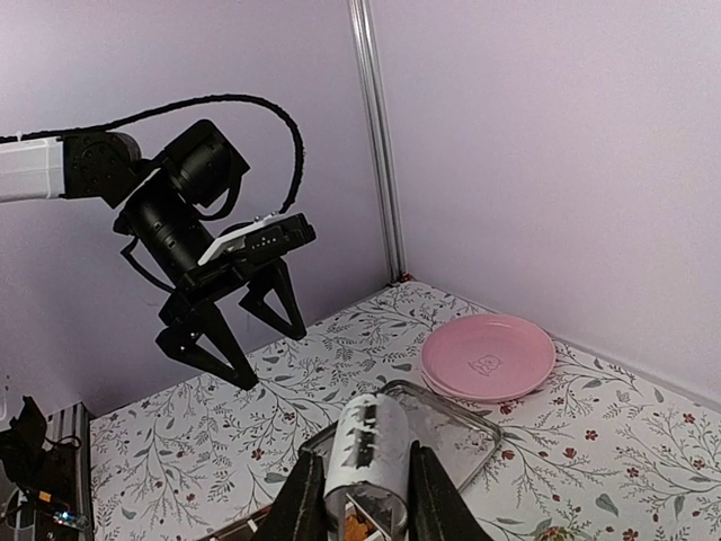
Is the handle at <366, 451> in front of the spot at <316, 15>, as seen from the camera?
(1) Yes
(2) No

1

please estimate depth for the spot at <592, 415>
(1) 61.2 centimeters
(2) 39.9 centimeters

2

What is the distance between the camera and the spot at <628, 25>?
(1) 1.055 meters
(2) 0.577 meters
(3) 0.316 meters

3

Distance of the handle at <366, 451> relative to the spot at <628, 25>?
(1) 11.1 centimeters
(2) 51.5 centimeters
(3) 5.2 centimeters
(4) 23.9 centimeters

2

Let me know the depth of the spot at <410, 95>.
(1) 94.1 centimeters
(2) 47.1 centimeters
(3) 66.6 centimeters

3

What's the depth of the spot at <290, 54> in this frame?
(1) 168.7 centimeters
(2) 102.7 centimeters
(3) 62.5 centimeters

3

